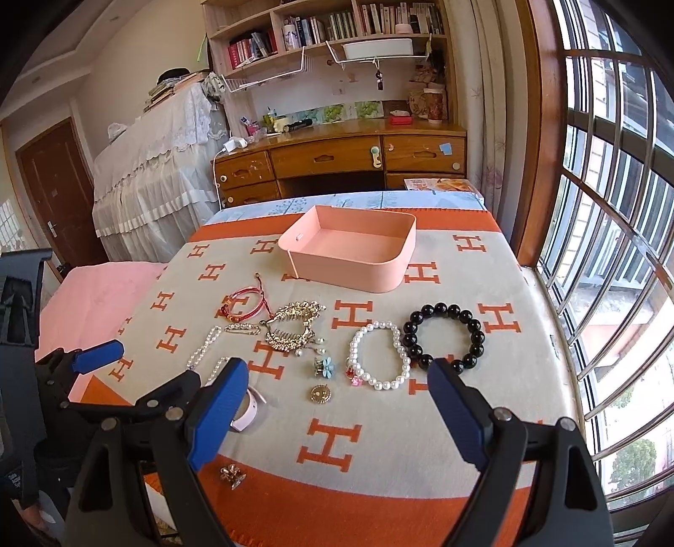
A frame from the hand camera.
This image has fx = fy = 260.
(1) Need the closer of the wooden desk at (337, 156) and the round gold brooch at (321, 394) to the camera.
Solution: The round gold brooch
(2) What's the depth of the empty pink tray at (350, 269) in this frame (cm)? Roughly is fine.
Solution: About 31 cm
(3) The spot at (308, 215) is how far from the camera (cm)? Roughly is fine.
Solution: About 41 cm
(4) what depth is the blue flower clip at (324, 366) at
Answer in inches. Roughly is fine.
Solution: About 9 in
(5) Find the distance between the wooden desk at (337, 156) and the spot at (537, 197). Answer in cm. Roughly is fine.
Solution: About 78 cm
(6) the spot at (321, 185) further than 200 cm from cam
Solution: Nope
